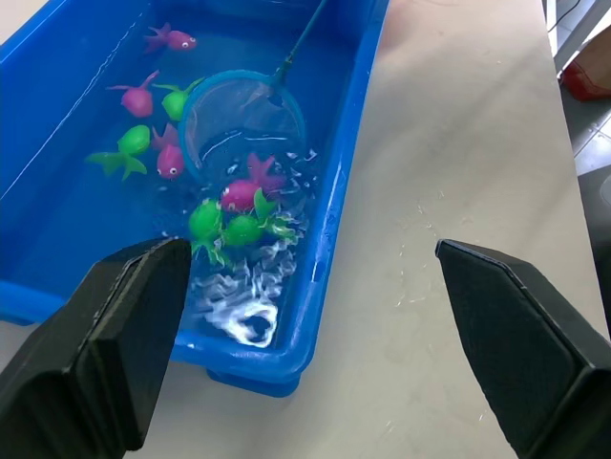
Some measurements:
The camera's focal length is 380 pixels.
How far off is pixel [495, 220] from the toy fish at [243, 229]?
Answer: 6.5 in
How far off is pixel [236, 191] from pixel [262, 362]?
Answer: 4.0 in
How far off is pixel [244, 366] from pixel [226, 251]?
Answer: 3.1 in
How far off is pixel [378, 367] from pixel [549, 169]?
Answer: 7.9 in
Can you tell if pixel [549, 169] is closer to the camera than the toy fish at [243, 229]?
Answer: no
